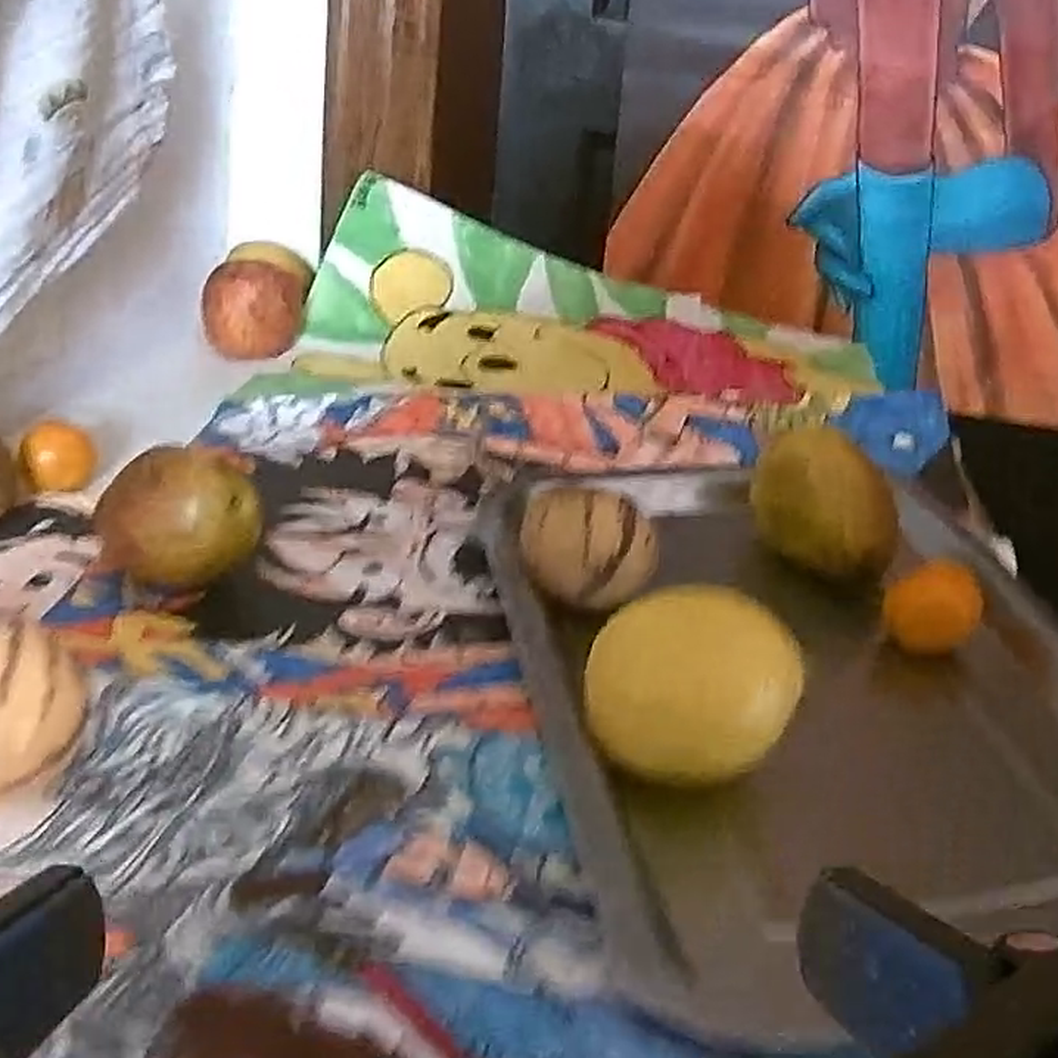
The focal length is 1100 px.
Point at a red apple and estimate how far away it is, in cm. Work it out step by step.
Location: (252, 305)
Edges: (244, 360), (259, 258)
Span in the image = √((259 − 244)² + (360 − 258)²) = 103 px
True span ≈ 6.1 cm
Distance = focal length × true span / span in the image = 1100 × 6.1 / 103 = 65.1 cm
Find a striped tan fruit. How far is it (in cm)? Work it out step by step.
Location: (587, 548)
Edges: (520, 541), (657, 557)
Span in the image = √((657 − 520)² + (557 − 541)²) = 138 px
True span ≈ 4.8 cm
Distance = focal length × true span / span in the image = 1100 × 4.8 / 138 = 38.3 cm
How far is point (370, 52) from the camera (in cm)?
63.9
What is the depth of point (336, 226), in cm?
69.8
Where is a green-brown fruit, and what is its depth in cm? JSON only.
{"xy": [822, 504], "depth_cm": 39.2}
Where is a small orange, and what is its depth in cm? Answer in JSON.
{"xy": [933, 607], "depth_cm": 35.2}
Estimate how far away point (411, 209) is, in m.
0.682
